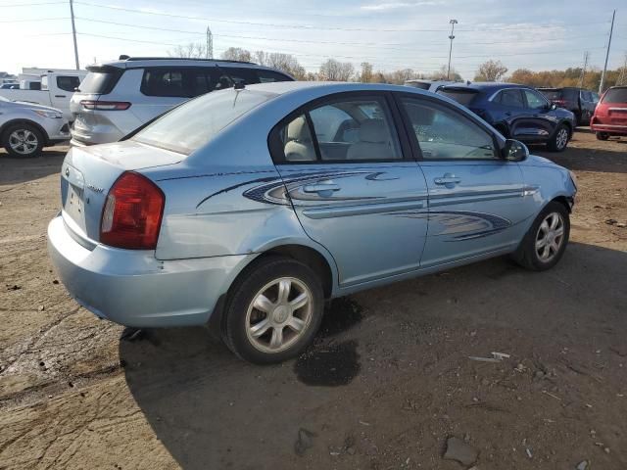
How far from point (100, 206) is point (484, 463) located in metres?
2.28

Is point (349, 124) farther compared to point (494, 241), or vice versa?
point (494, 241)

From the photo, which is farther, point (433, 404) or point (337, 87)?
point (337, 87)

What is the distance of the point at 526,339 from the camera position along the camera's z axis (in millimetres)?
3465

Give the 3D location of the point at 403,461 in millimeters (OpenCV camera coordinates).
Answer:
(414, 1047, 2348)

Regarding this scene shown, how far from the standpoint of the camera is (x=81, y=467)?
2.28 m

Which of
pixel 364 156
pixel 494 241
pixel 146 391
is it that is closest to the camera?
pixel 146 391

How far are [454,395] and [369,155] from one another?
1584mm

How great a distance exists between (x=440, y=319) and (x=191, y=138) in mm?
2162

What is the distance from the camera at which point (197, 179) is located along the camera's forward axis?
8.75 feet

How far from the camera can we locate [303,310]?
126 inches

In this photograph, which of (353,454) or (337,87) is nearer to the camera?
(353,454)

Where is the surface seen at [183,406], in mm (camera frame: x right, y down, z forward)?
(-694, 919, 2719)

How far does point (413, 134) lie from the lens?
3.62 m

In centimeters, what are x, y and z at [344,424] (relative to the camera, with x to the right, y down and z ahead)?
(16, 97, 259)

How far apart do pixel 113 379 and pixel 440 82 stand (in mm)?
12013

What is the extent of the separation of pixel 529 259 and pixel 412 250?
1597mm

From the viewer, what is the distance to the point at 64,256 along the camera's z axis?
2.86m

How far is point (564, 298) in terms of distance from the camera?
4176mm

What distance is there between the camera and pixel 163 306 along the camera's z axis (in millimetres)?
2678

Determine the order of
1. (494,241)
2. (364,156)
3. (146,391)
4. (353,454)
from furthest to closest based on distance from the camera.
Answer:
(494,241)
(364,156)
(146,391)
(353,454)

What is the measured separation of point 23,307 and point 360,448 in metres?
2.74

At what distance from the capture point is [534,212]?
4.46m
